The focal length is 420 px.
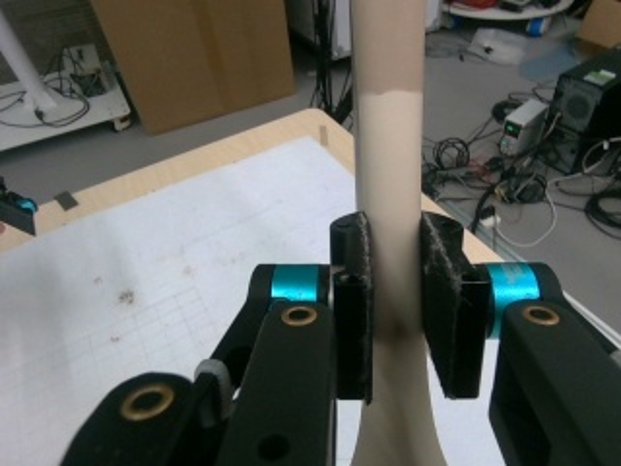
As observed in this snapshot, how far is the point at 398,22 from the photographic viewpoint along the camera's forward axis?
0.273ft

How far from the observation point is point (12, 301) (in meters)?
0.52

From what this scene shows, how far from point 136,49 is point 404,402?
6.509ft

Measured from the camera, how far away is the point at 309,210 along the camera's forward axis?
22.86 inches

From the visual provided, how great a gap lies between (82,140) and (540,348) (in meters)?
2.29

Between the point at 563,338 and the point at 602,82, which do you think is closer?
the point at 563,338

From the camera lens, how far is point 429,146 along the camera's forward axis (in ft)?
5.78

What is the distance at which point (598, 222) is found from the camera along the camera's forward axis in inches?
53.55

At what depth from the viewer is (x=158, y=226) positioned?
1.936 ft

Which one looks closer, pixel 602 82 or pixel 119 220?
pixel 119 220

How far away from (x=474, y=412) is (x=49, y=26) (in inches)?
104.94

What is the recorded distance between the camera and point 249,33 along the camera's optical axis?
1891 mm

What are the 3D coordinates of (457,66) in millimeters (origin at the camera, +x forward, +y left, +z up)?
(2262, -812, 919)

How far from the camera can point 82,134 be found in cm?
206.9

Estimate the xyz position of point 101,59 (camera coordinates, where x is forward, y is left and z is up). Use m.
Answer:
(2.250, 1.062, 0.890)

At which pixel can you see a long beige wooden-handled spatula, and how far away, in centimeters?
(385, 117), 9.0 centimeters

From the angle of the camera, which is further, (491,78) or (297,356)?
(491,78)

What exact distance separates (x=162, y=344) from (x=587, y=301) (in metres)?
1.20
